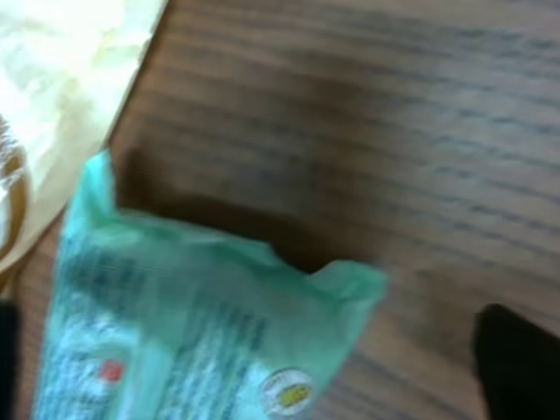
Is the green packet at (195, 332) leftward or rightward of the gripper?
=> left
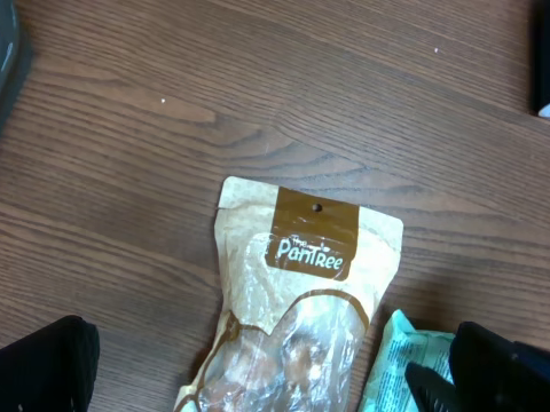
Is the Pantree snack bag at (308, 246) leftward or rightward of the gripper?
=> right
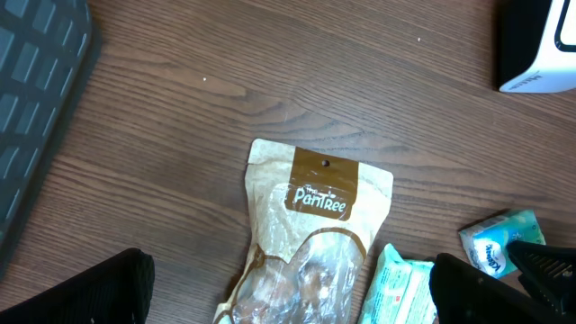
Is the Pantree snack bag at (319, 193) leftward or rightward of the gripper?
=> right
